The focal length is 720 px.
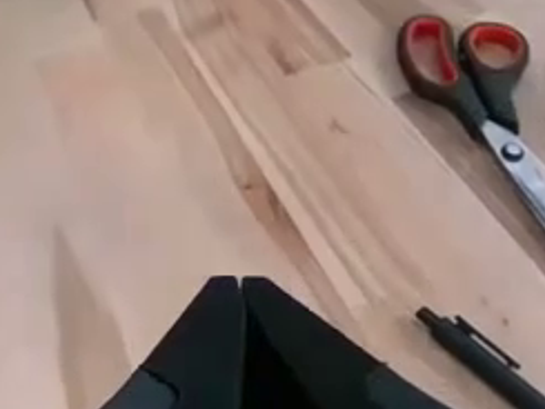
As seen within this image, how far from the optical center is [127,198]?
346 mm

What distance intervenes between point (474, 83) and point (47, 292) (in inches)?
9.85

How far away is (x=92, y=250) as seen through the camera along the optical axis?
325mm

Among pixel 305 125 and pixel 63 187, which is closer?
pixel 63 187

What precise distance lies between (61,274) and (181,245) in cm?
5.6

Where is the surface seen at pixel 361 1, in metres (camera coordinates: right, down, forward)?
(0.056, -0.130, 0.467)

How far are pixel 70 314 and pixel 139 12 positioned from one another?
0.226 metres

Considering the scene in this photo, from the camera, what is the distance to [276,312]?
92mm

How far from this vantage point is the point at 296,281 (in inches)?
12.58

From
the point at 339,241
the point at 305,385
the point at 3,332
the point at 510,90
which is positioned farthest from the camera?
the point at 510,90

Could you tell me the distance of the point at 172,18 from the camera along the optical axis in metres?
0.448

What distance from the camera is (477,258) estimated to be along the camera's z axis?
1.094 feet

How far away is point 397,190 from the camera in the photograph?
359mm

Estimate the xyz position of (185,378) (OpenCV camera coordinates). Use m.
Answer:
(-0.009, 0.017, 0.071)

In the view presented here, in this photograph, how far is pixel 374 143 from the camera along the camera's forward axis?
14.96 inches

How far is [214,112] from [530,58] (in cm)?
18.6

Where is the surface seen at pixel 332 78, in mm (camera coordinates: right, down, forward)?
(33, -71, 413)

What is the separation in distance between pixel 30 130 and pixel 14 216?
2.42 inches

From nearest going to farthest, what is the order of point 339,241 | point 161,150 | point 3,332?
point 3,332, point 339,241, point 161,150

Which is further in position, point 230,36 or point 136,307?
point 230,36

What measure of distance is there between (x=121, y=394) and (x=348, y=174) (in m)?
0.302

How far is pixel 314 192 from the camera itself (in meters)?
0.355

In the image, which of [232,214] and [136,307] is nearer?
[136,307]
